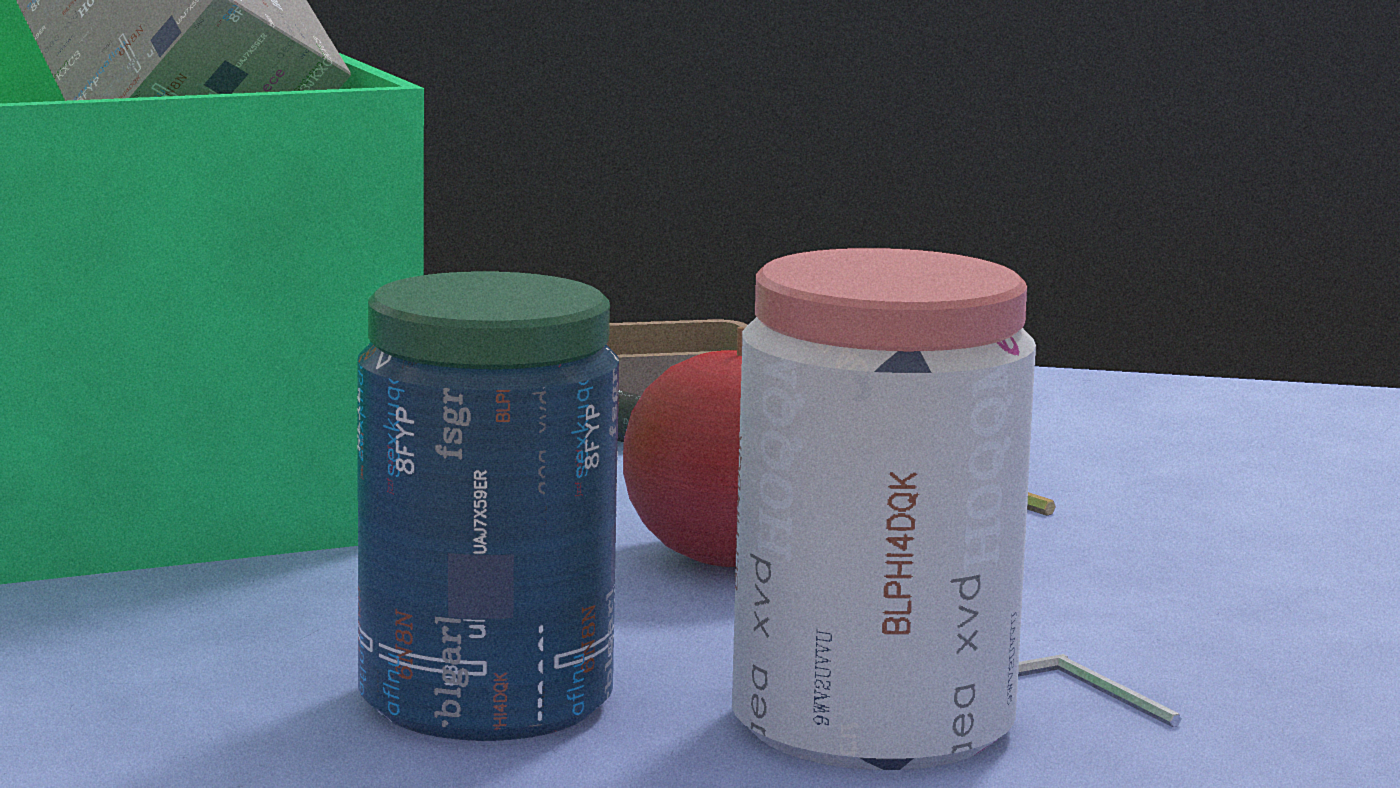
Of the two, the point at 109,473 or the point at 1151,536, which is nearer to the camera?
the point at 109,473

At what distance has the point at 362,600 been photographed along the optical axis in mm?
950

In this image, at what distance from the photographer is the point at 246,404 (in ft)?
3.617

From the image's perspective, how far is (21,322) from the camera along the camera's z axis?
1.060 m

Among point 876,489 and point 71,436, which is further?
point 71,436

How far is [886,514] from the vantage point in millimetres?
899

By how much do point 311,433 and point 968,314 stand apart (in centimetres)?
31.5

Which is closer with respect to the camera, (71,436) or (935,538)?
(935,538)

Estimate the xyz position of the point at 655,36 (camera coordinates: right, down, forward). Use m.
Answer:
(-0.023, -0.187, 1.598)

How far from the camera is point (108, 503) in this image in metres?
1.089

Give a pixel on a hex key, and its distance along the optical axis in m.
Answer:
(1100, 685), 0.997 m

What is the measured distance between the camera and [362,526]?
0.944m

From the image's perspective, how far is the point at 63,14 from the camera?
1.145 meters

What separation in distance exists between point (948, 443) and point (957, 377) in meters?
0.020

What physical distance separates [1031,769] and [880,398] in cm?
12.9

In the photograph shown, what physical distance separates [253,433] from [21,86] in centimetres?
30.6

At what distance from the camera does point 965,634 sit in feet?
3.002

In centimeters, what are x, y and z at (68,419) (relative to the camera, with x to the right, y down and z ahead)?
(-22.2, 0.9, 107.5)
